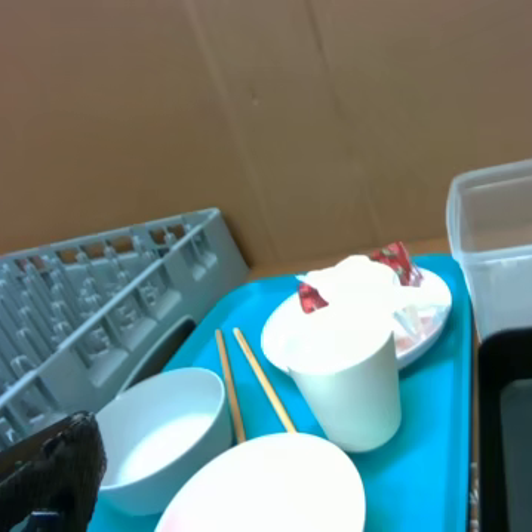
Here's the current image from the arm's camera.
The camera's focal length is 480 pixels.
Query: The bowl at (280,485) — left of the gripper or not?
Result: Yes.
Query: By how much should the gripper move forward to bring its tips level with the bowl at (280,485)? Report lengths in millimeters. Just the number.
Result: 150
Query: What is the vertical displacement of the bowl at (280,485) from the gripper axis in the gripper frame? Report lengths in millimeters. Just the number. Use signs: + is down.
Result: +188
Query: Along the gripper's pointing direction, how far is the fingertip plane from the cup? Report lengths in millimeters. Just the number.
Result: 174
